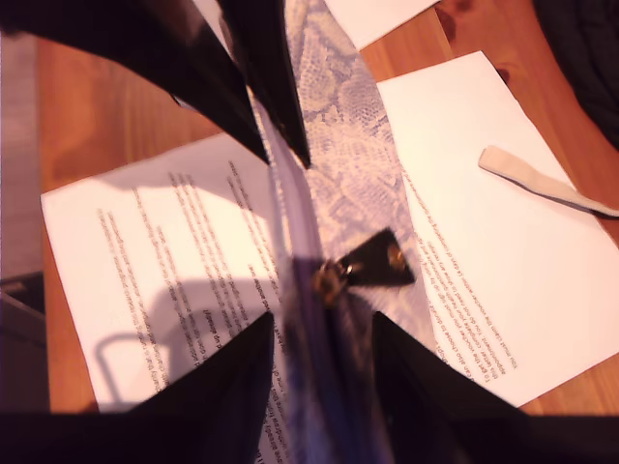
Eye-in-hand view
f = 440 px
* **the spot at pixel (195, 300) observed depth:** 235 millimeters
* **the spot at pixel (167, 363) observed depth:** 223 millimeters
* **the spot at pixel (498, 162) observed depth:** 280 millimeters
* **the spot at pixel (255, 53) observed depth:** 130 millimeters
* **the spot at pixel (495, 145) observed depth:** 287 millimeters
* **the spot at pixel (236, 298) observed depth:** 238 millimeters
